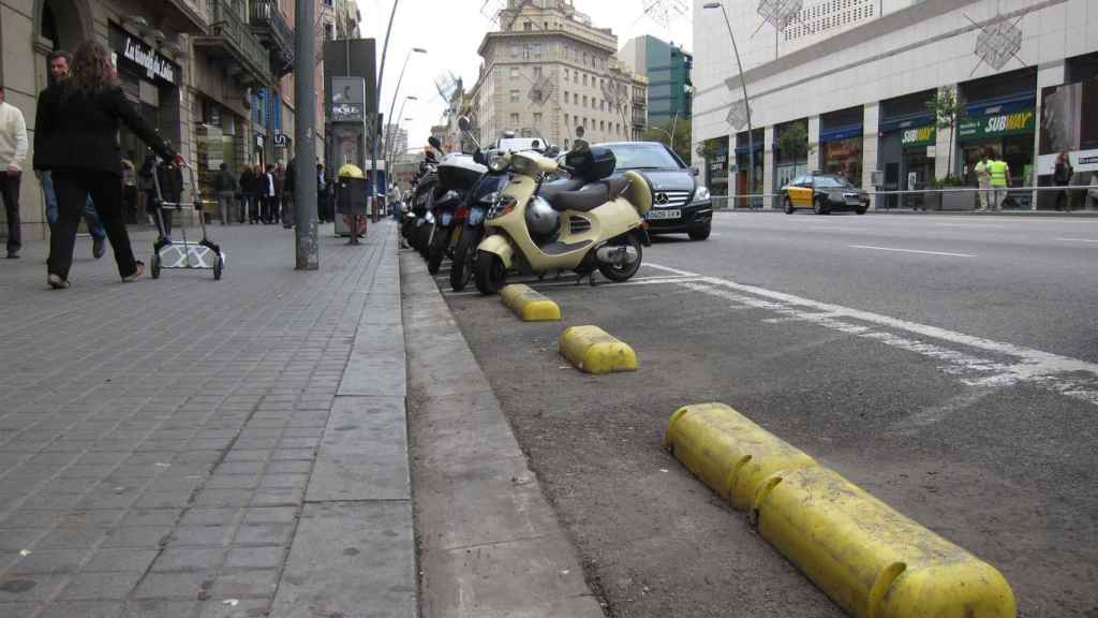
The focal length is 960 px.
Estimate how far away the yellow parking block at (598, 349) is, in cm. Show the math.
Edges: (559, 350), (634, 350)
Real size ≈ 38.7 cm
Apparent size = 634 - 559 = 75 px
Depth = focal length × real size / apparent size = 960 × 38.7 / 75 = 495.4 cm
